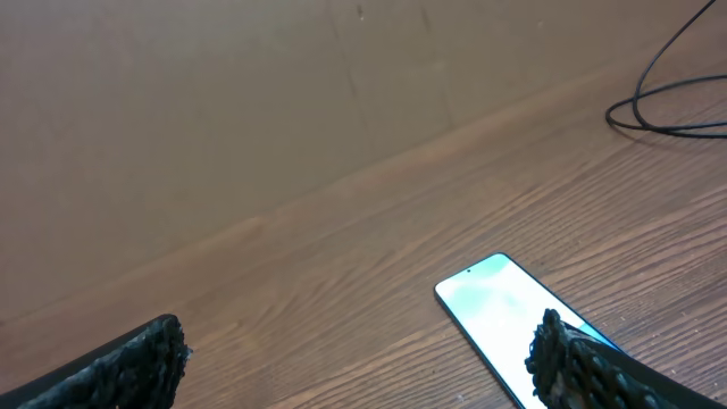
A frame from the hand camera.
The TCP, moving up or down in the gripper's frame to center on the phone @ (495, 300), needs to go 127 mm down.
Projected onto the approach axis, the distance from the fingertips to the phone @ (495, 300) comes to 162 mm.
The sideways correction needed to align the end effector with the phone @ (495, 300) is 106 mm to the right.
